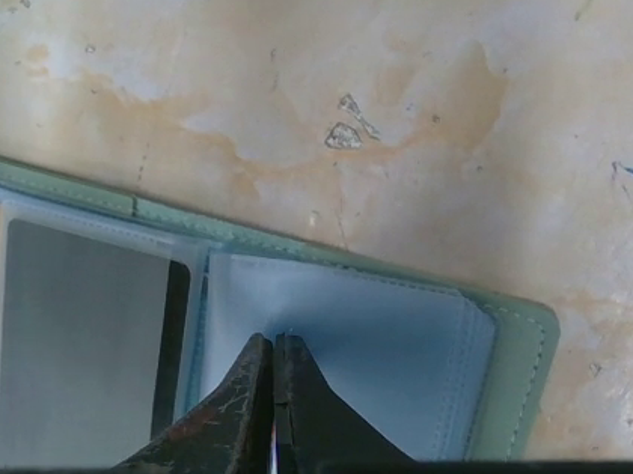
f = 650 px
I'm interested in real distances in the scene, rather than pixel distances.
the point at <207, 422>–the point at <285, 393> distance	1.6 centimetres
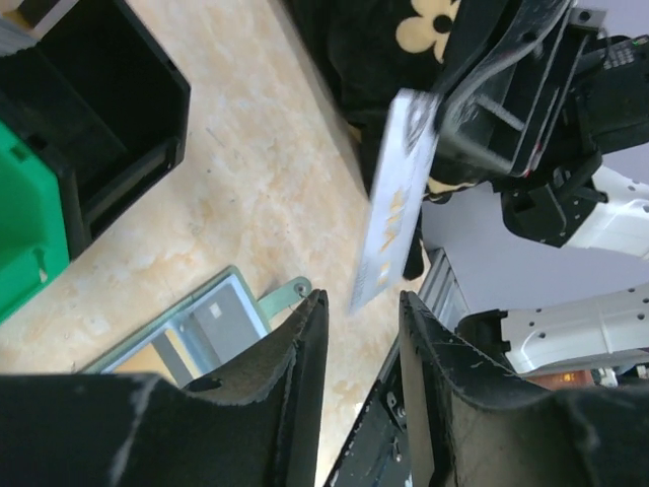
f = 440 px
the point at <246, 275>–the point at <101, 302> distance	13.5 centimetres
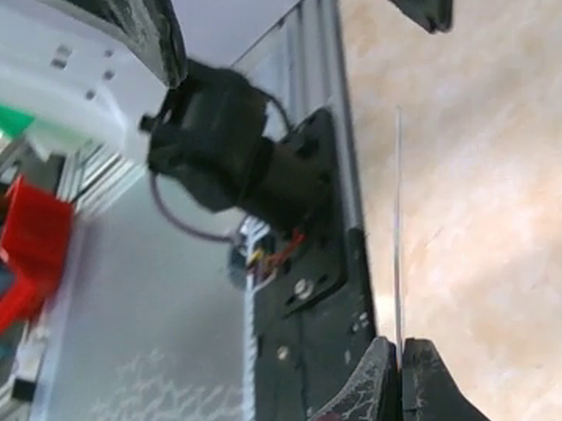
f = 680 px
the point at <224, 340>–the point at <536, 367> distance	30.6 centimetres
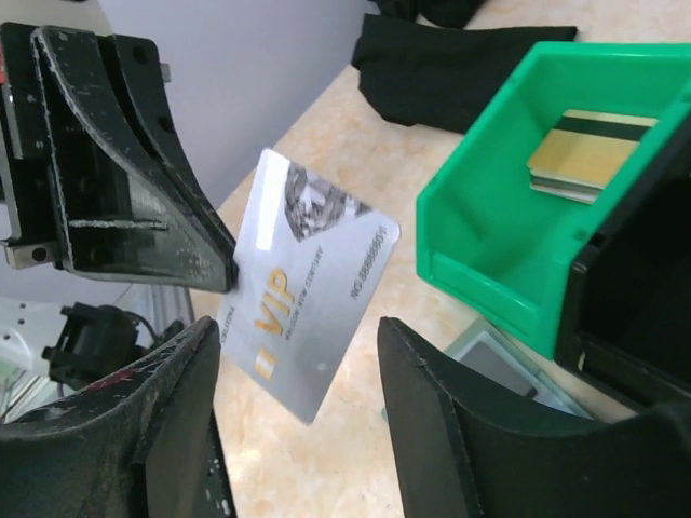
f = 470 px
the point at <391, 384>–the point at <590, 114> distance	30.4 centimetres
